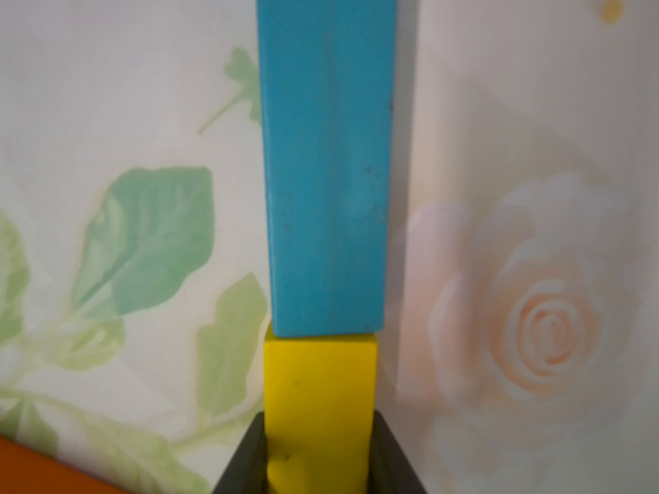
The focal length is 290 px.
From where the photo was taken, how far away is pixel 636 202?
3.66 inches

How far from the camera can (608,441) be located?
11.3cm

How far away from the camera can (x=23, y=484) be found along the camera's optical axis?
0.084 m

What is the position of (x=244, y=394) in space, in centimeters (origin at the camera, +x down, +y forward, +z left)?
(4.5, 9.4, 2.8)

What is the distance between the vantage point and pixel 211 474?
0.330 feet

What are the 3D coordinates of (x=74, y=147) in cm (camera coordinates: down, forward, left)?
(-2.5, 7.5, 6.8)

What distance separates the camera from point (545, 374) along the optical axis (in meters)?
0.103

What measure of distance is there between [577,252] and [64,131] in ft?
0.497

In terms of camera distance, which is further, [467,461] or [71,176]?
[467,461]

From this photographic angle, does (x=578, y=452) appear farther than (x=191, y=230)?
Yes

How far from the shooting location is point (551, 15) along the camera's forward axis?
0.079 meters

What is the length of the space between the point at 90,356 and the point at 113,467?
40 mm

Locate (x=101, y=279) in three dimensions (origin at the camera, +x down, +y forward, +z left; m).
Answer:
(0.009, 0.083, 0.067)

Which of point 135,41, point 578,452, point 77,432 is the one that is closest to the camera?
point 135,41

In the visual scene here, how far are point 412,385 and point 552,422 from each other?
0.056 meters

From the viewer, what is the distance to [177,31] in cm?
7.1

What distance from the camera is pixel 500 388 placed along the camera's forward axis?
10.3 cm

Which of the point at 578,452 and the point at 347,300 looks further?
the point at 578,452

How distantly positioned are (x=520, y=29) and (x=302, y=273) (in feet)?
0.272

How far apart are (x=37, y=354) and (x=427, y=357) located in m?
0.123

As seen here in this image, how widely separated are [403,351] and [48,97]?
0.119 m

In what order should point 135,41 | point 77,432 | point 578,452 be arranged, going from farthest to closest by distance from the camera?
point 578,452, point 77,432, point 135,41

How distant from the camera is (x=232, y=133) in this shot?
7.7 cm
